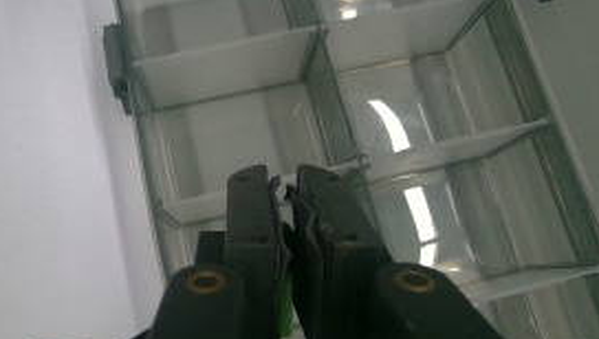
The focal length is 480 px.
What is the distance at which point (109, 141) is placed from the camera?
185 mm

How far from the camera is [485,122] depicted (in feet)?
0.680

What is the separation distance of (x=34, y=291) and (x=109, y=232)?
0.115ft

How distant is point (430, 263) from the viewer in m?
0.191

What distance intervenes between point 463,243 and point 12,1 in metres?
0.213

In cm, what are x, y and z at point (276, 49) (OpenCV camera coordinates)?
(-0.9, -4.2, 16.7)

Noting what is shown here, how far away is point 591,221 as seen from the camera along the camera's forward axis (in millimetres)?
159

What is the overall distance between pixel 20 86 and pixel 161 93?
64 millimetres

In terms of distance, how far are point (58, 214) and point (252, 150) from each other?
0.263 feet

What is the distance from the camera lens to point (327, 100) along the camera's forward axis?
0.174m

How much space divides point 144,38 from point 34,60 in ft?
0.154

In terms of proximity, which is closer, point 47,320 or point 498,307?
point 47,320

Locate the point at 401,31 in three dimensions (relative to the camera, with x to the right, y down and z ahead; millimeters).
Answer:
(37, -51, 182)

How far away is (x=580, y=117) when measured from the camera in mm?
206

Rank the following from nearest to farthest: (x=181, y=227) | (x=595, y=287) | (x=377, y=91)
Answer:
(x=595, y=287), (x=181, y=227), (x=377, y=91)

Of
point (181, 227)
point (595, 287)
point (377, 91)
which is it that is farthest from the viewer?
point (377, 91)

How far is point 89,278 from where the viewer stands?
0.173 m

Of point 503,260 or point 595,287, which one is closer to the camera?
point 595,287

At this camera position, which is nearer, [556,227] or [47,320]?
[47,320]

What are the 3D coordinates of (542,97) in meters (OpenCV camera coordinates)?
(0.079, -0.024, 0.168)

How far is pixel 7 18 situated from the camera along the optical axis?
7.55 inches

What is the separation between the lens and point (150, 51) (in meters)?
0.196

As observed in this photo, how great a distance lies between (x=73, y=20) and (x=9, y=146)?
0.197 feet
